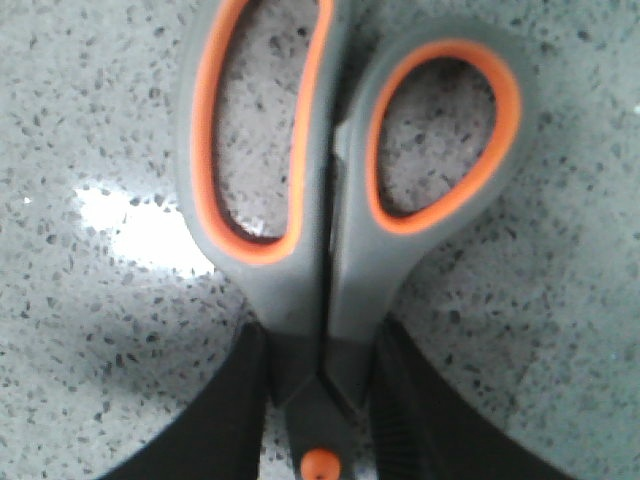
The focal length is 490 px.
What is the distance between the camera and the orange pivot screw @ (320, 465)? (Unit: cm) 10.9 cm.
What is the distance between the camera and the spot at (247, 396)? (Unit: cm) 8.2 cm.
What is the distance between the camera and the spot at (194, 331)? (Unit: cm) 10.9 cm.
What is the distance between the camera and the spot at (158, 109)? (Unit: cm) 10.0 cm.
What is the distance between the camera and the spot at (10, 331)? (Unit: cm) 10.8 cm.
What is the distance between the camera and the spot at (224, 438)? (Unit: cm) 7.1 cm.
